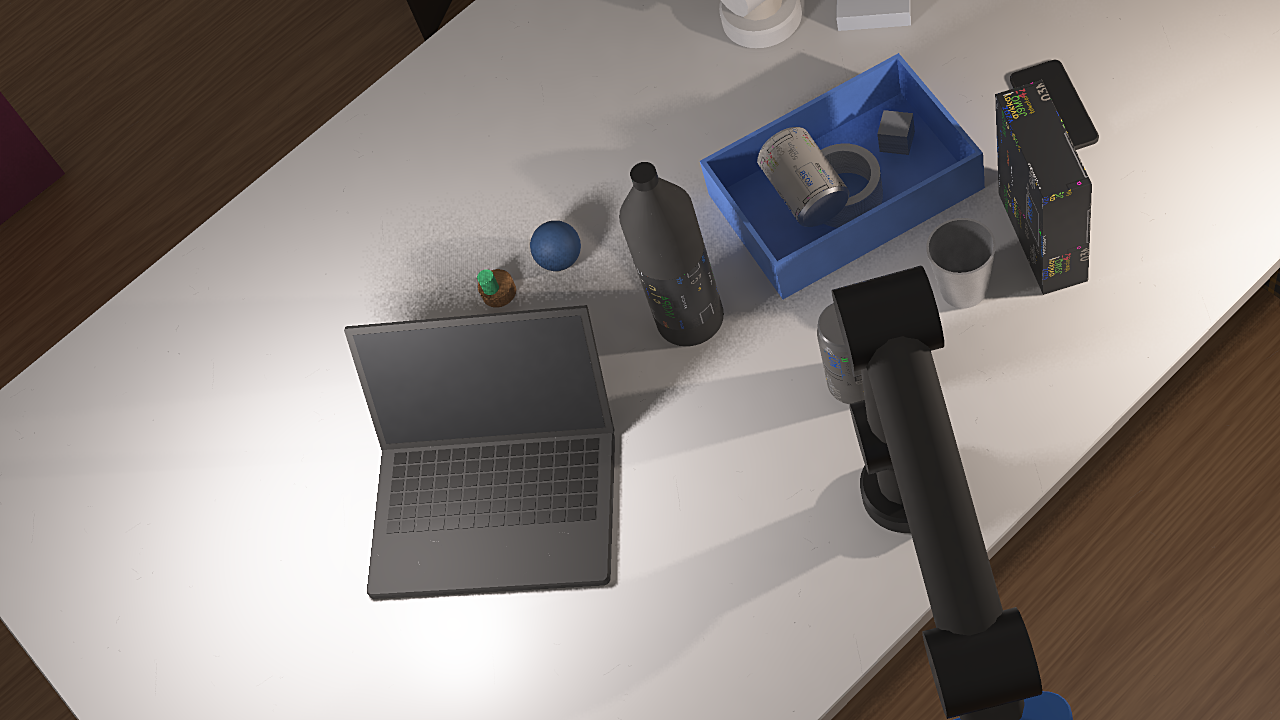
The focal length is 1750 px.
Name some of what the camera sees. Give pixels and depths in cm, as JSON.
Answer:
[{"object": "cylinder", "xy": [487, 282], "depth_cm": 226.4}, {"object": "block", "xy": [896, 132], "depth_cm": 227.0}]

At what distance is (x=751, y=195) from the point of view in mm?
2312

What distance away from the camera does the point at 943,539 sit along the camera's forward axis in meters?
1.566

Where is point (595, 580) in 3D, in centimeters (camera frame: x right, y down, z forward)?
(-5.2, 26.0, 206.2)

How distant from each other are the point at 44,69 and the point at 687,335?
2.281m

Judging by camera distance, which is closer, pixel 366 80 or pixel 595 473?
pixel 595 473

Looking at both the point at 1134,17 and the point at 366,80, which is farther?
the point at 366,80

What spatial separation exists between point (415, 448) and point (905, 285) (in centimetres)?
81.4

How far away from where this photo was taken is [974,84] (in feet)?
7.666

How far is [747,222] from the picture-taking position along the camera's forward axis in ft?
7.227

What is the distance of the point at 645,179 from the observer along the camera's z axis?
1.970m

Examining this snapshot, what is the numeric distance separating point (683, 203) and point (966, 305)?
1.294 feet

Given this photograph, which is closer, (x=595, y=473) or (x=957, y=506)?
(x=957, y=506)

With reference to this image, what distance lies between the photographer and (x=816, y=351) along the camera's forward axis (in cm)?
217.5

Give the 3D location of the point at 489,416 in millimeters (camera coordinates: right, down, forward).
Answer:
(-186, 70, 2164)

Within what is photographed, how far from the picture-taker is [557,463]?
215.1cm

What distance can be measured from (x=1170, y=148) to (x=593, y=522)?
2.867 feet

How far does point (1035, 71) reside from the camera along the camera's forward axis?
231.8 centimetres
